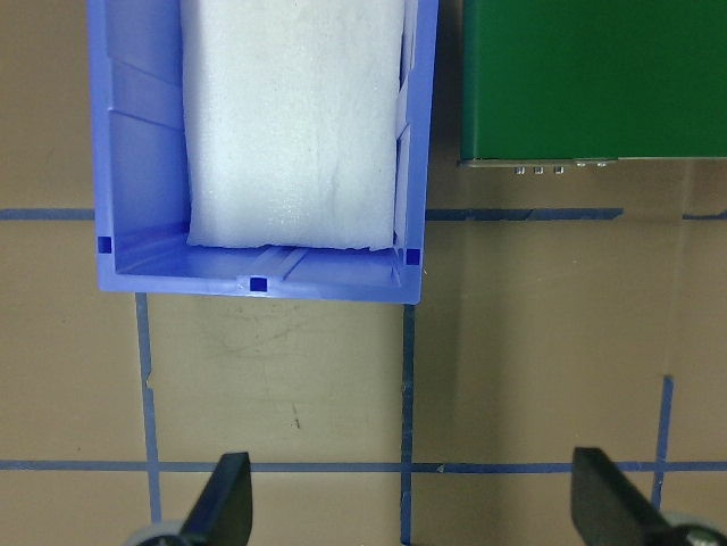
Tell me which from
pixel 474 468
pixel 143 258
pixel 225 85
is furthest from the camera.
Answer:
pixel 474 468

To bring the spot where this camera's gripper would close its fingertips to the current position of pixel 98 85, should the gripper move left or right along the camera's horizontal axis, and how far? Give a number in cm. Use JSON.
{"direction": "left", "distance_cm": 17.0}

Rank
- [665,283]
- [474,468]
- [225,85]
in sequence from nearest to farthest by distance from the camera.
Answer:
1. [225,85]
2. [665,283]
3. [474,468]

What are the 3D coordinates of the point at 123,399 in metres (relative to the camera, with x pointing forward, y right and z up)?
(0.488, -0.225, -0.115)

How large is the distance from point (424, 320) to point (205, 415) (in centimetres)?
22.2

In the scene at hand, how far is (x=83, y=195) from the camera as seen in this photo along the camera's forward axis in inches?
17.93

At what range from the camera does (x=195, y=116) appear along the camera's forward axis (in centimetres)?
41.0

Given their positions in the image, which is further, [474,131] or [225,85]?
[225,85]

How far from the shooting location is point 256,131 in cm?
41.2

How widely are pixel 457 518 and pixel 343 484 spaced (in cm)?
11.5

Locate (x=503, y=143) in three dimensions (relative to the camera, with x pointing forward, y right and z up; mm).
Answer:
(376, 98, 93)

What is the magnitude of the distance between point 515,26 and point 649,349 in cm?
30.6

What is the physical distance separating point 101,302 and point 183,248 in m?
0.117

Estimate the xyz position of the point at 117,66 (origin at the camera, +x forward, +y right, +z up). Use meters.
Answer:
(0.317, -0.150, 0.126)

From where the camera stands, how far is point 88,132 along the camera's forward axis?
447mm

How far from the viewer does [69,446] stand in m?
0.496

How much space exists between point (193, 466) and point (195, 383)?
0.273 feet

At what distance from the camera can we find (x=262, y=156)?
0.416 m

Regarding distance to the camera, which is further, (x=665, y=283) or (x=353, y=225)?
(x=665, y=283)

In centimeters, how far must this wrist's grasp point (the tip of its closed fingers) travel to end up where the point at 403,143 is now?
24.6

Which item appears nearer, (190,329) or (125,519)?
(190,329)

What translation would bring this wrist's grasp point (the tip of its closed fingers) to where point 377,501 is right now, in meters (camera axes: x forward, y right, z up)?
(0.344, -0.002, -0.159)

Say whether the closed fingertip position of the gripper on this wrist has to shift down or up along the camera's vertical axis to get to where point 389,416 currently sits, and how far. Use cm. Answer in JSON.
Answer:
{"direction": "down", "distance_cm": 7.4}

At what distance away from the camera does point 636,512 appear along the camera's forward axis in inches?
4.39

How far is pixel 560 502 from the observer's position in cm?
50.4

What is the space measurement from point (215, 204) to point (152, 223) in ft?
0.195

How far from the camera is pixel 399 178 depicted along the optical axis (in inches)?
15.90
